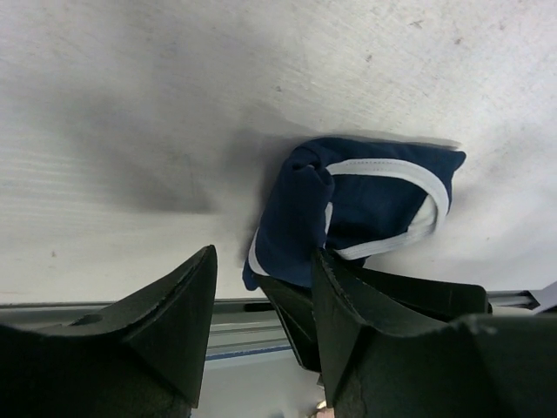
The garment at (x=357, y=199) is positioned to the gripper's right.
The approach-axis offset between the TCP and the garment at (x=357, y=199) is 4.3 cm.
